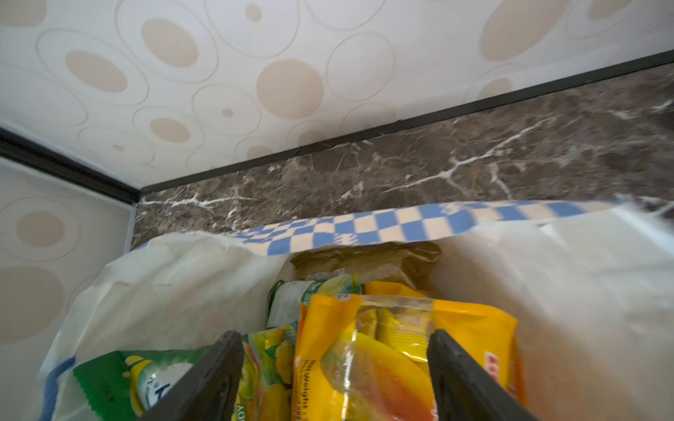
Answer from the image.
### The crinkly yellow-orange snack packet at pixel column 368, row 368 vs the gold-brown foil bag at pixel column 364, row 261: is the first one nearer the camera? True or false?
true

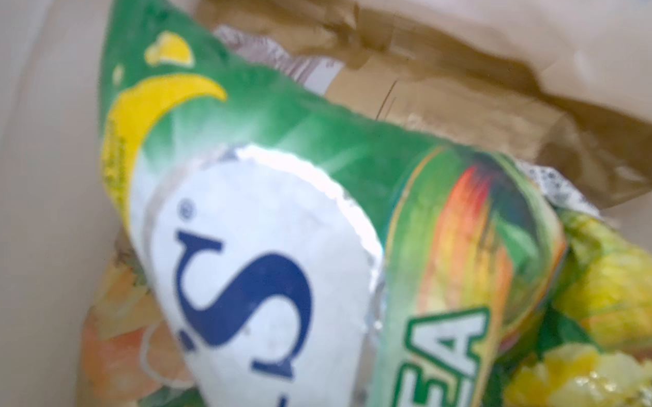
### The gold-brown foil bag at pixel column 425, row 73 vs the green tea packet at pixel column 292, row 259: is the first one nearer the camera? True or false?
false

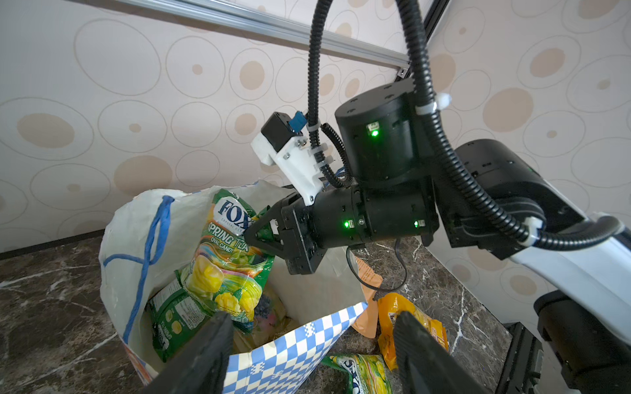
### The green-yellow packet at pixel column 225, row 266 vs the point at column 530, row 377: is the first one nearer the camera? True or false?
true

